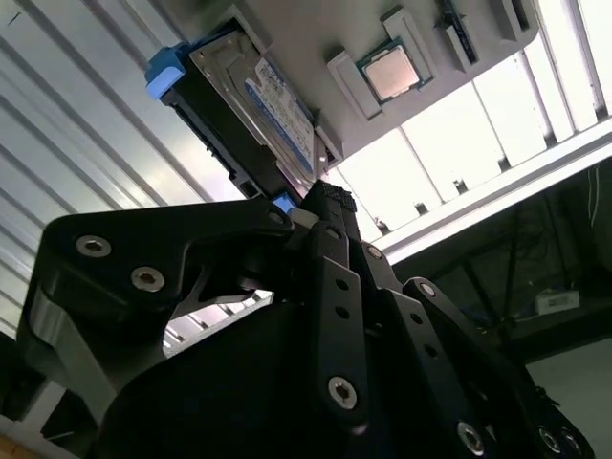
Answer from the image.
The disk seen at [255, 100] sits 18.7 cm from the camera.
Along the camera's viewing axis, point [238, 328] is 7.8 cm out.
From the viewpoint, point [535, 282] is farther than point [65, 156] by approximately 107.0 cm.
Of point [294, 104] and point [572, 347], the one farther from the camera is point [572, 347].
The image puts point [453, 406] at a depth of 7.0 cm.
